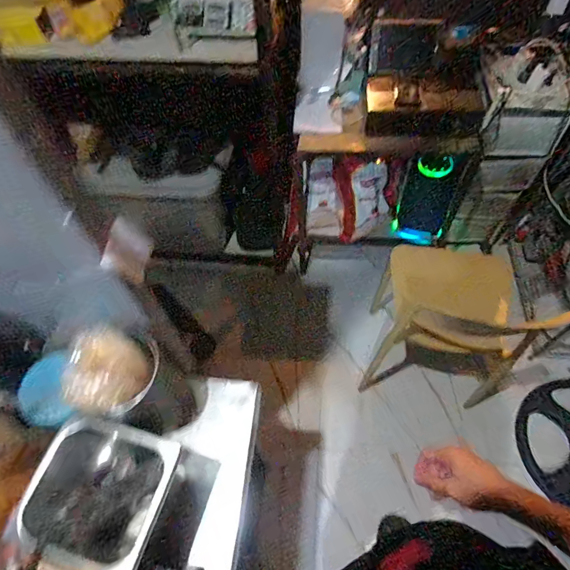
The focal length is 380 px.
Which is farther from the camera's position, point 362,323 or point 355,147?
point 362,323

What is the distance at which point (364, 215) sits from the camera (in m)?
1.534

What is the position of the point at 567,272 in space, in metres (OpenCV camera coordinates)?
(1.016, -0.043, 1.374)

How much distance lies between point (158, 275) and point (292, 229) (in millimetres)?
551

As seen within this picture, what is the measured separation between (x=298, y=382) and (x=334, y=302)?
1.205 ft

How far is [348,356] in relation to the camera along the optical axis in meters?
1.565

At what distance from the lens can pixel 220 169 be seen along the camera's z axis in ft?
4.705

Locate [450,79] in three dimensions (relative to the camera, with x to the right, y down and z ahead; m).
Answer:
(0.535, -0.661, 1.272)

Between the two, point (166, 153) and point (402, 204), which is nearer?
point (166, 153)

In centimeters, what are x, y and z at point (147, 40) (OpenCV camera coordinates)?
(-42.1, -74.5, 122.3)

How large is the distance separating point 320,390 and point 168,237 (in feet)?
2.746

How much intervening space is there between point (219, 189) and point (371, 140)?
22.59 inches

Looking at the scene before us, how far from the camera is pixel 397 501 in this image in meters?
1.332

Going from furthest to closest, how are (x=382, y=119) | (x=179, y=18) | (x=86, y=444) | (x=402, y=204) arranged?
1. (x=402, y=204)
2. (x=382, y=119)
3. (x=179, y=18)
4. (x=86, y=444)

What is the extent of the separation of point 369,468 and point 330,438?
7.01 inches

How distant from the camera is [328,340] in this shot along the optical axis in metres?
1.581

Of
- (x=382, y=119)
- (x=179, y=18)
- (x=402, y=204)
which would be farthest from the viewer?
(x=402, y=204)

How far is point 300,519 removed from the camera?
4.178 ft

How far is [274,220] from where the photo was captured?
1539 mm

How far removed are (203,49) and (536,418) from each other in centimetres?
169.3

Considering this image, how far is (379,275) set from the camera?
1.619m

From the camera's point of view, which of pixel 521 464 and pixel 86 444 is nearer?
pixel 86 444

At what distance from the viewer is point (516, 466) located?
134.2 cm
